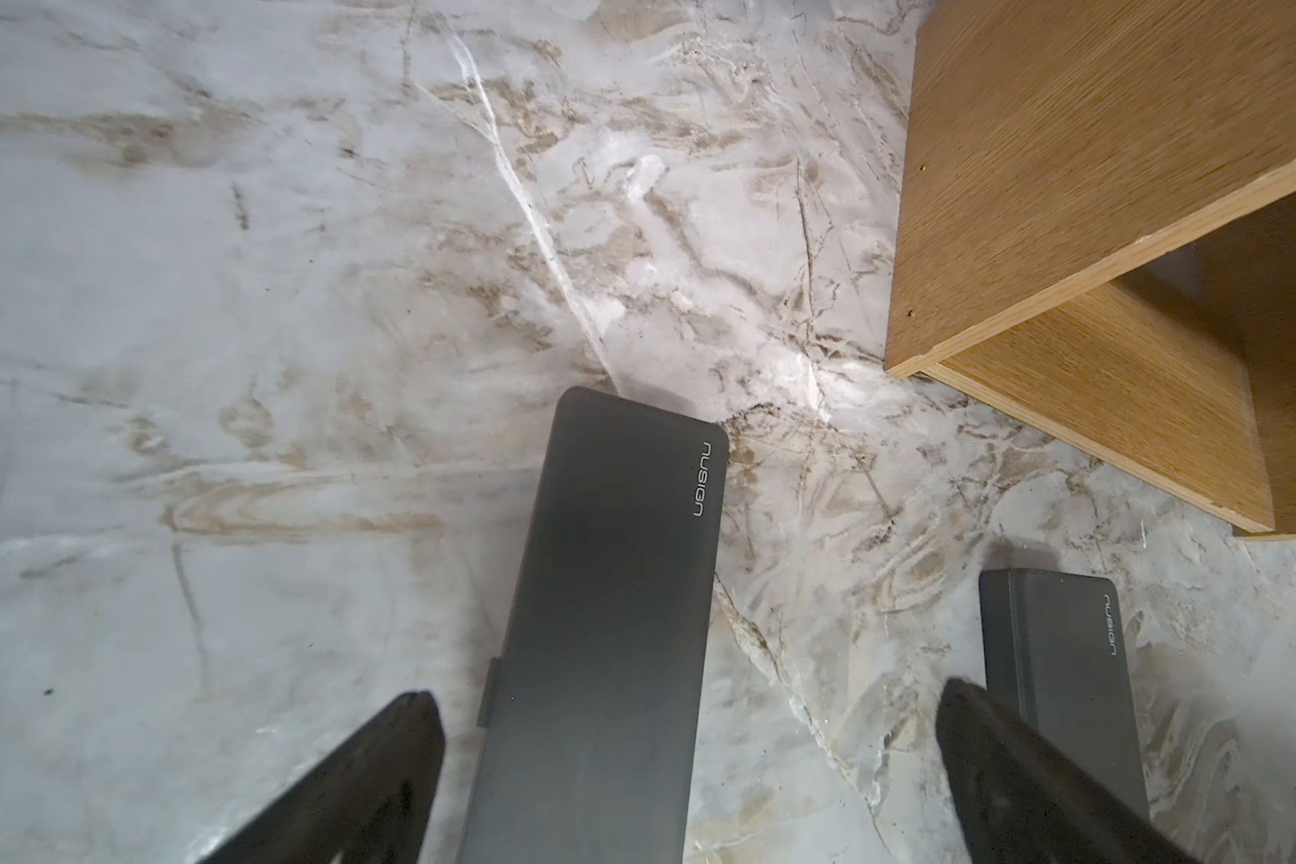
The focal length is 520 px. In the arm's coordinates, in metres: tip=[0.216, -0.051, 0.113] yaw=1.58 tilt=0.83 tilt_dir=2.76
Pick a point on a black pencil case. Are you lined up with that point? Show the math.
Black pencil case: at (608, 620)
Where the gripper would land if lowered vertically: (593, 658)
Offset right in the image ≈ 0.004 m
Offset up in the image ≈ 0.011 m
Image right, in the arm's axes = (cos(yaw), sin(yaw)) = (cos(1.58), sin(1.58)) = (-0.009, 1.000)
Image up, in the arm's axes = (-sin(yaw), cos(yaw)) = (-1.000, -0.009)
Move = offset right * image right + offset up * image up = 0.004 * (-0.009, 1.000) + 0.011 * (-1.000, -0.009) = (-0.011, 0.004) m
Goal = tip + move = (0.216, -0.051) + (-0.011, 0.004) = (0.205, -0.047) m
Length of the move = sqrt((-0.011)^2 + 0.004^2) = 0.012 m
Lined up (within 0.02 m)? 0.012 < 0.02, so yes
